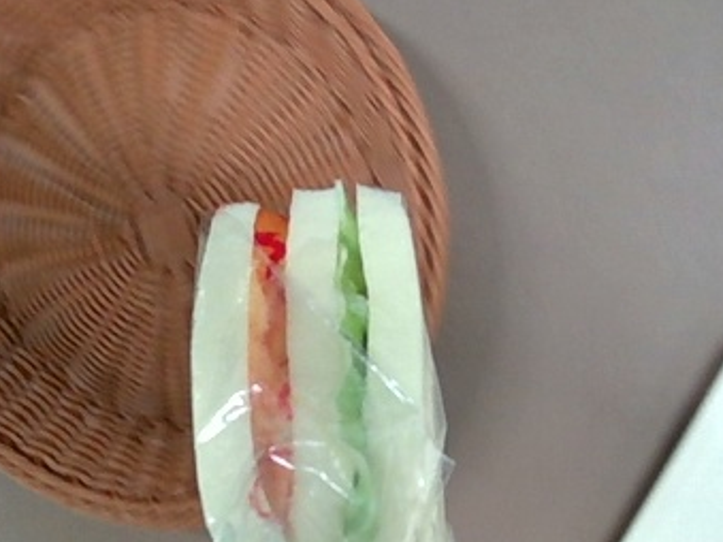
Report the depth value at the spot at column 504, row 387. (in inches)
about 16.8in
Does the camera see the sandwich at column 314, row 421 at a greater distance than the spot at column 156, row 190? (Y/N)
N
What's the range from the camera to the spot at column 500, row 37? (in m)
about 0.405m
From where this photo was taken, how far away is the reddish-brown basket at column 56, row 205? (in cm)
about 45.1cm
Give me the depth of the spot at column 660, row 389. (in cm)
about 41.0cm
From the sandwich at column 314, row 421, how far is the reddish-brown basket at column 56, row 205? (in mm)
about 345mm
